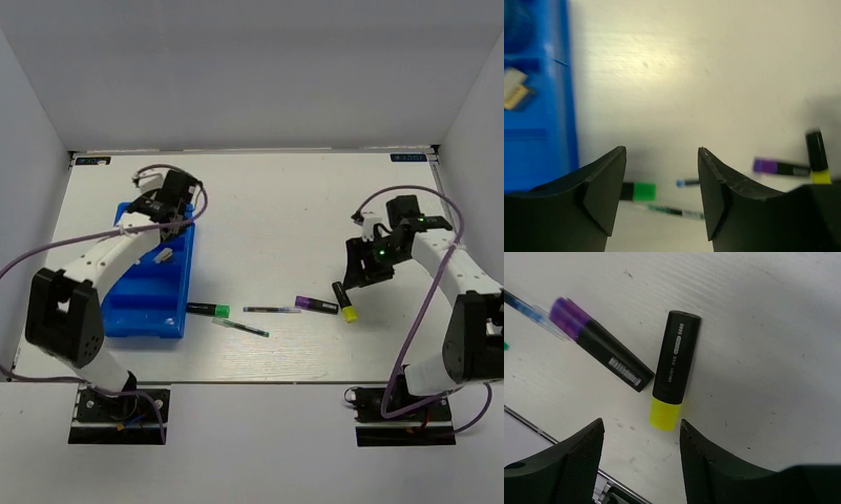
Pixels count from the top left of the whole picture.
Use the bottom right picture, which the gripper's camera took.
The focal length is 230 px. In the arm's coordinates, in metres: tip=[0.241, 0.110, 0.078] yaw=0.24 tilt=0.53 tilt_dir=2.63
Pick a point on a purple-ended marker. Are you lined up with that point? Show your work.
Purple-ended marker: at (600, 350)
Where the gripper would land: (669, 387)
Error right in the image: about -0.063 m
Error up in the image: about 0.023 m
Image right, in the arm's axes = (cos(yaw), sin(yaw)) = (cos(0.24), sin(0.24)) = (0.971, 0.238)
Image up, in the arm's axes = (-sin(yaw), cos(yaw)) = (-0.238, 0.971)
Move = error right * image right + error up * image up = -0.063 * (0.971, 0.238) + 0.023 * (-0.238, 0.971) = (-0.067, 0.007) m
Target = tip + move = (0.241, 0.110) + (-0.067, 0.007) = (0.174, 0.117) m
Distance to move = sqrt((-0.067)^2 + 0.007^2) = 0.067 m
Lined up (within 0.02 m)? 0.067 >= 0.02, so no
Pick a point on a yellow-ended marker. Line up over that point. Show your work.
Yellow-ended marker: at (674, 367)
Where the gripper would land: (669, 387)
Error right in the image: about 0.003 m
Error up in the image: about 0.017 m
Image right, in the arm's axes = (cos(yaw), sin(yaw)) = (cos(0.24), sin(0.24)) = (0.971, 0.238)
Image up, in the arm's axes = (-sin(yaw), cos(yaw)) = (-0.238, 0.971)
Move = error right * image right + error up * image up = 0.003 * (0.971, 0.238) + 0.017 * (-0.238, 0.971) = (-0.001, 0.017) m
Target = tip + move = (0.241, 0.110) + (-0.001, 0.017) = (0.240, 0.127) m
Distance to move = sqrt((-0.001)^2 + 0.017^2) = 0.017 m
Lined up before moving (within 0.02 m)? 0.017 < 0.02, so yes
